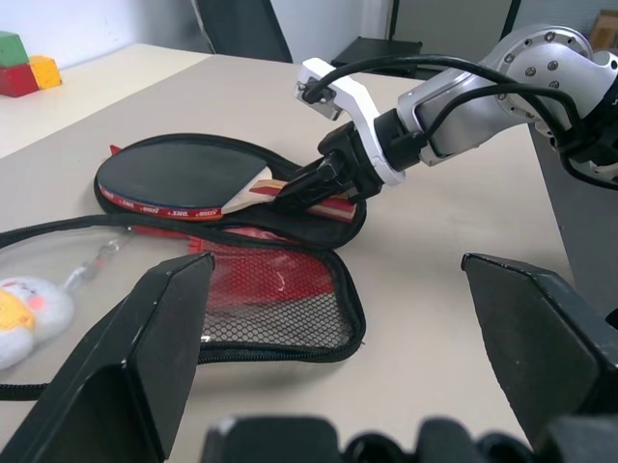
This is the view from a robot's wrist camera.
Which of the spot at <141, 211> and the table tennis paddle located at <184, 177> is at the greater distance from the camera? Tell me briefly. The table tennis paddle located at <184, 177> sits farther back.
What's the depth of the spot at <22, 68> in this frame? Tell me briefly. Around 619mm.
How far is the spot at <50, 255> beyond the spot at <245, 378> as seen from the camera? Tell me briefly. It's 90mm farther away.
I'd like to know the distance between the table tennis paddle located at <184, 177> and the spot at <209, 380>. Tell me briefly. Approximately 232mm.
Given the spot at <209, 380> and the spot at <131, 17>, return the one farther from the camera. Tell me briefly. The more distant is the spot at <131, 17>.
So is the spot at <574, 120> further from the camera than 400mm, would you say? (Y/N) N
